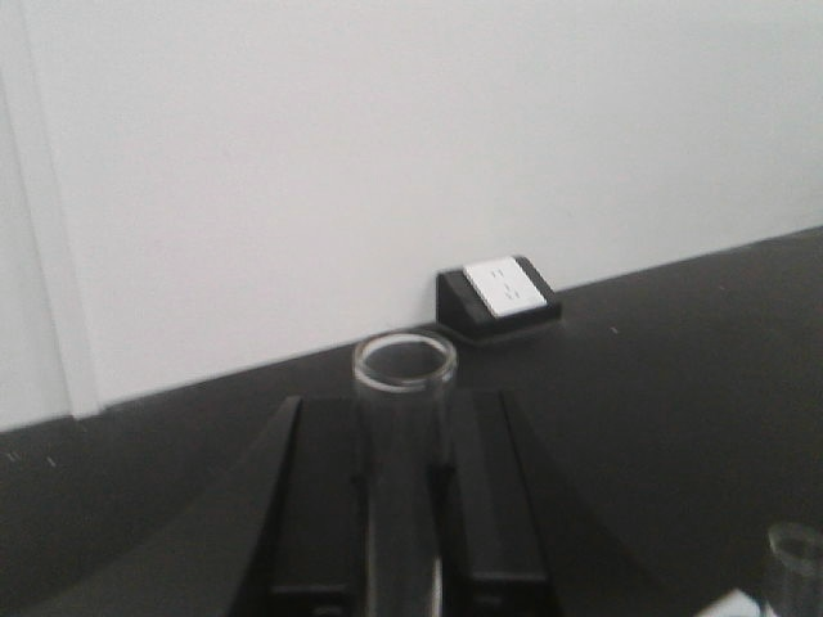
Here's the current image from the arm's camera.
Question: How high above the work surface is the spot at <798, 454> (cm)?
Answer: Approximately 0.0 centimetres

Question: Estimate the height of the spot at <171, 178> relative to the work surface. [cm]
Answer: Approximately 22.4 centimetres

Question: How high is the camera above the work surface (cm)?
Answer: Approximately 32.7 centimetres

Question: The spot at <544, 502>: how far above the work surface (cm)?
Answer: Approximately 26.8 centimetres

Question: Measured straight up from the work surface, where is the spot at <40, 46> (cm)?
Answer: Approximately 34.9 centimetres

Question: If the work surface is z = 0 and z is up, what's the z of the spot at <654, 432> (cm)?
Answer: Approximately 0.0 centimetres

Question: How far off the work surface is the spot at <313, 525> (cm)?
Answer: Approximately 26.7 centimetres

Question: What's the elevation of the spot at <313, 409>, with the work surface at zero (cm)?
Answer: Approximately 26.9 centimetres

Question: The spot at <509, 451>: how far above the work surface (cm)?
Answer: Approximately 26.9 centimetres

